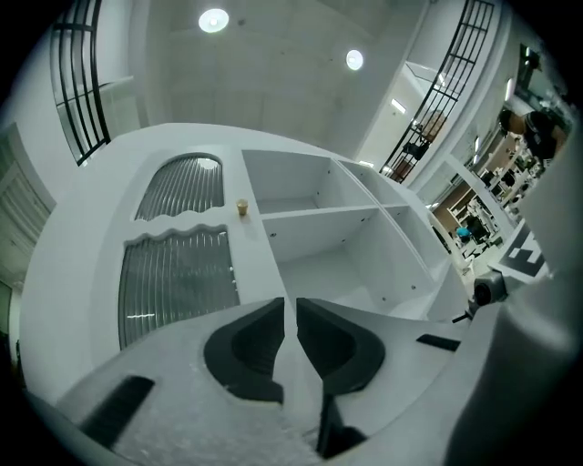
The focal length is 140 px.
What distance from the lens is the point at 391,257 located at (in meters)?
0.388

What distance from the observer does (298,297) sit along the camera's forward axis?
407 mm

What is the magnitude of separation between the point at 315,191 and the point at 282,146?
0.786m

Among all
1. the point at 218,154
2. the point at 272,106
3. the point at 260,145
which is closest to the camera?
the point at 218,154

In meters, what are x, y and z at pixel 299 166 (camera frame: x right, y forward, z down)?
(0.031, 0.548, -0.275)

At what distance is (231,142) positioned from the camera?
39.43 inches

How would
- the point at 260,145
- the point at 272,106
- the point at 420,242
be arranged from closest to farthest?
1. the point at 420,242
2. the point at 260,145
3. the point at 272,106

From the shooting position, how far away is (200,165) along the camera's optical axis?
0.971 feet

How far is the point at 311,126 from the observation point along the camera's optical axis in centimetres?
338.3

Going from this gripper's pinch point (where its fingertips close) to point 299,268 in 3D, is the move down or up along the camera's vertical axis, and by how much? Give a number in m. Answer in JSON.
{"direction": "down", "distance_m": 0.078}

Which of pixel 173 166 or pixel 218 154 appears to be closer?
pixel 173 166

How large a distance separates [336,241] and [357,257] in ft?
0.369

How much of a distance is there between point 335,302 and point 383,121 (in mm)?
4853

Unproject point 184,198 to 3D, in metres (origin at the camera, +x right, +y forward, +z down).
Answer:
(-0.206, 0.222, -0.062)

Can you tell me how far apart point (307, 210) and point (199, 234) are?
0.711 ft

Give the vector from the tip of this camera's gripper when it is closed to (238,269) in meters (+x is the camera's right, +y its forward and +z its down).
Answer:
(-0.080, 0.064, -0.001)

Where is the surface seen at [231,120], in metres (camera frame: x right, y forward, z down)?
(-1.495, 2.722, -2.764)

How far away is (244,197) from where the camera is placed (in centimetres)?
25.6

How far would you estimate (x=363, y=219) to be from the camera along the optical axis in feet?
1.452

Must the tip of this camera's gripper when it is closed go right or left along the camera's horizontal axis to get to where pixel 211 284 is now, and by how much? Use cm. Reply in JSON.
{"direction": "left", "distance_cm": 11.2}

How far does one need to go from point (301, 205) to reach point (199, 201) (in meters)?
0.509

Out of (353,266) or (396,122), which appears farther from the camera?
(396,122)

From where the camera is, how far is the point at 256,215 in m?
0.239

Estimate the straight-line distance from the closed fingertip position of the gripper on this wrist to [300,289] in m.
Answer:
0.342

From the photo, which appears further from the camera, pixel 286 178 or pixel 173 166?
pixel 286 178

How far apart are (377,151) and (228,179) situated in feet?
16.888

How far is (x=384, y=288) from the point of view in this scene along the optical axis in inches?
16.26
